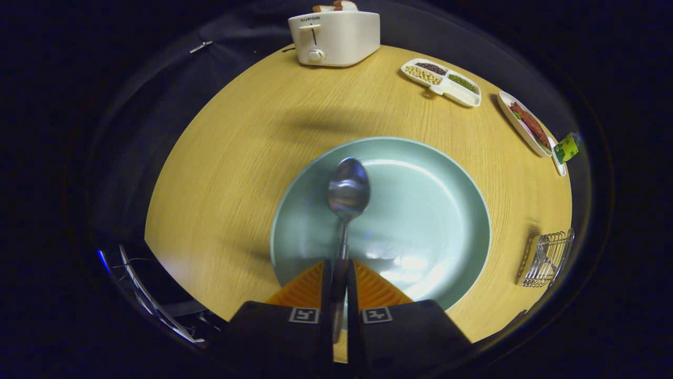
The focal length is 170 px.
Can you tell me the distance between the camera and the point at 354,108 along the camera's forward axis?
207 millimetres

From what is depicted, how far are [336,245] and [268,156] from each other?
14.4 centimetres

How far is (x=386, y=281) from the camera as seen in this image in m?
0.103

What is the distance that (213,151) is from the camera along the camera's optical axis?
8.15 inches

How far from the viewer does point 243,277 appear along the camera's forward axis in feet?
0.507

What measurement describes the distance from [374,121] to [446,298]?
0.811 ft

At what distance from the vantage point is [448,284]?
0.129m

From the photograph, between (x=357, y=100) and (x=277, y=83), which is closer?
(x=357, y=100)

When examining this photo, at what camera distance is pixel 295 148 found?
194 millimetres

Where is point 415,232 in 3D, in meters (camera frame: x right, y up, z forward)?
(0.072, -0.040, 0.153)

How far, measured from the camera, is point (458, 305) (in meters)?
0.121

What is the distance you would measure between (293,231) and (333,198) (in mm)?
51

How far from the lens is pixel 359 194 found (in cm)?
15.8

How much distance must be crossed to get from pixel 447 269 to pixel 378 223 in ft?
0.308

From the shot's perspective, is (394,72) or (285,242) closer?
(285,242)

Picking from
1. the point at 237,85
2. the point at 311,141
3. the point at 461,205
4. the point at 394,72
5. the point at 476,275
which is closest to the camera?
the point at 476,275

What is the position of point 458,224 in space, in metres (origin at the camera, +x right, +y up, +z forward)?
(0.122, -0.033, 0.147)

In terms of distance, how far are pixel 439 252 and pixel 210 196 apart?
287mm

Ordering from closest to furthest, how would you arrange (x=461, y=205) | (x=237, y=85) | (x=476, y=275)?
(x=476, y=275) < (x=461, y=205) < (x=237, y=85)

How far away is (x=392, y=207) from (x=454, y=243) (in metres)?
0.081

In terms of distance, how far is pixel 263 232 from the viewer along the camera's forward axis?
0.168 meters

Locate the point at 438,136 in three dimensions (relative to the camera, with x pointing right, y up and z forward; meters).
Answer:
(0.127, 0.089, 0.186)

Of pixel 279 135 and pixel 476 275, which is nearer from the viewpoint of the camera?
pixel 476 275
